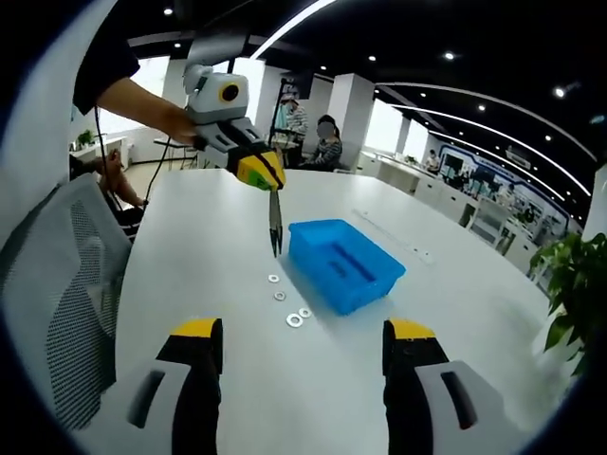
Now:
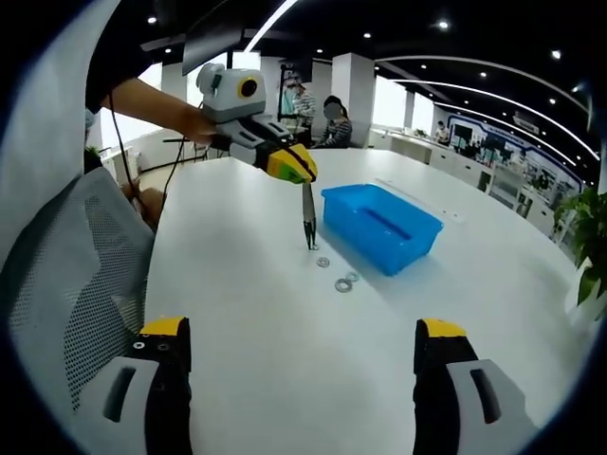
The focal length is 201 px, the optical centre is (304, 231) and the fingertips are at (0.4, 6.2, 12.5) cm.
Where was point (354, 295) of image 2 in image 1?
[304, 332]
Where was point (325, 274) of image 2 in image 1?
[280, 307]
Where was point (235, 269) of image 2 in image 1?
[201, 290]
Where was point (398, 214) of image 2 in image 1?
[364, 253]
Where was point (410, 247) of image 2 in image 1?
[364, 291]
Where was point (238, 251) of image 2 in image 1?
[206, 269]
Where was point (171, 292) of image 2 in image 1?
[142, 303]
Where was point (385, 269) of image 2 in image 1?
[338, 309]
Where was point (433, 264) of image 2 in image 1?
[392, 306]
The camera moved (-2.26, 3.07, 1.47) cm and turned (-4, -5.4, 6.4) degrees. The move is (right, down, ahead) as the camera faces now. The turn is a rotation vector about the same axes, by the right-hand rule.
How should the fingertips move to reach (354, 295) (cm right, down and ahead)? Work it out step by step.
In image 1: (304, 332)
Lens distortion: too large to triangulate
Depth ≈ 20.6 cm
Right of the camera ≈ 5.4 cm
Down from the camera ≈ 7.0 cm
Offset = (right, down, depth) − fingertips = (5.4, 7.0, 20.6) − (0.4, 6.2, 12.5) = (5.0, 0.8, 8.1) cm
Between the fingers? no
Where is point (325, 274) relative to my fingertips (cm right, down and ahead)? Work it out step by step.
In image 1: (280, 307)
Lens distortion: too large to triangulate
Depth ≈ 23.3 cm
Right of the camera = (x − centre x) × depth ÷ focal length = (325 − 304) × 23.3 ÷ 201 = 2.4 cm
Down from the camera = (y − centre y) × depth ÷ focal length = (274 − 231) × 23.3 ÷ 201 = 5.0 cm
Offset = (right, down, depth) − fingertips = (2.4, 5.0, 23.3) − (0.4, 6.2, 12.5) = (2.0, -1.2, 10.8) cm
Between the fingers? no
